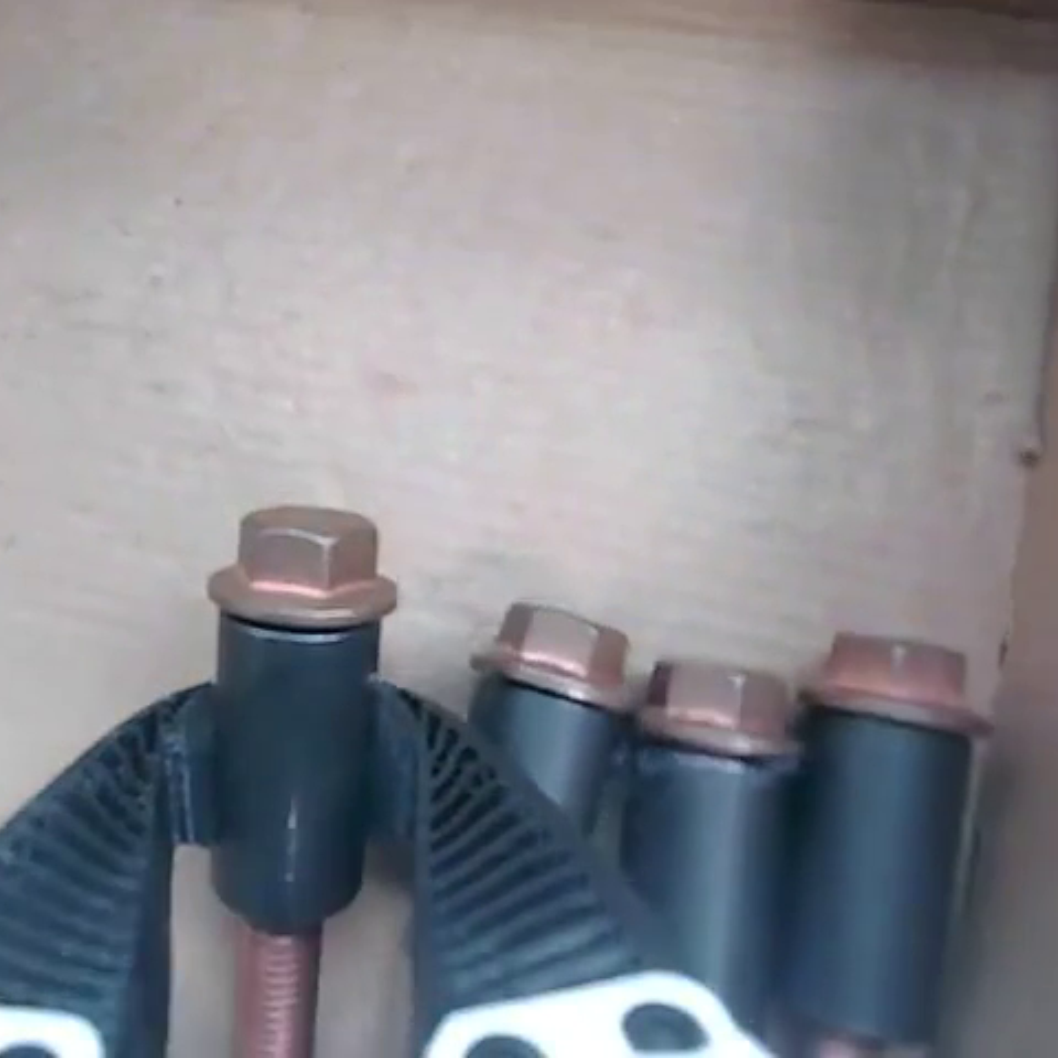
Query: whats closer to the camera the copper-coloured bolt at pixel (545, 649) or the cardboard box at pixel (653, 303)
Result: The copper-coloured bolt.
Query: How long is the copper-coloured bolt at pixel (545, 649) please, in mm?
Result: 17 mm.
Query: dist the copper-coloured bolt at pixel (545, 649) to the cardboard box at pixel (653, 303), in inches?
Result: 2.4 in.
